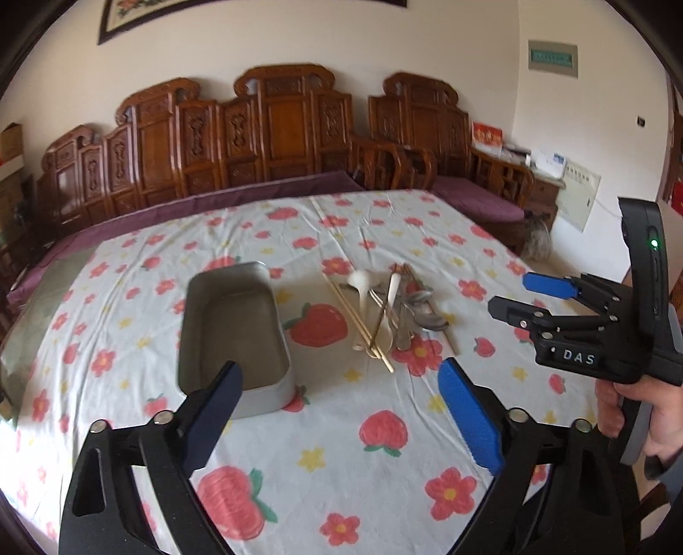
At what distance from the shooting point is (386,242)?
0.528m

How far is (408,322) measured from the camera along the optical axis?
358 mm

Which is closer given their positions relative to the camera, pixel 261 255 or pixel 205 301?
pixel 205 301

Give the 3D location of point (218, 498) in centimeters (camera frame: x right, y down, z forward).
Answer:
(-11.6, 19.6, 16.9)

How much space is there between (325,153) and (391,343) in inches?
47.18

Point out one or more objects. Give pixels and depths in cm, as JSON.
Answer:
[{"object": "table", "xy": [342, 470], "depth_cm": 20.6}, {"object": "empty grey metal tray", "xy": [233, 329], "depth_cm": 33.7}]

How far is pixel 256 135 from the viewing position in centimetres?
109.0

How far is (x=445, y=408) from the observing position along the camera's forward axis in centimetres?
25.6

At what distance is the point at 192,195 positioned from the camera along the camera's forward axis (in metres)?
1.133

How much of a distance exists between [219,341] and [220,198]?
3.078 feet

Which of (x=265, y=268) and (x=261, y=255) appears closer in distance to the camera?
(x=265, y=268)

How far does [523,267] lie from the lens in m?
0.484

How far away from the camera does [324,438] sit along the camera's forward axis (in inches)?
9.11

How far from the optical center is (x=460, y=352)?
0.315 metres

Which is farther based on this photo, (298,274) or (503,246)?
(503,246)

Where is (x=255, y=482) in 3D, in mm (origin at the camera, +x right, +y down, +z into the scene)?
(-80, 180, 189)

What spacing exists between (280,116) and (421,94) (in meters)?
0.830

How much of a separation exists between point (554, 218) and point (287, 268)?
1.892 metres
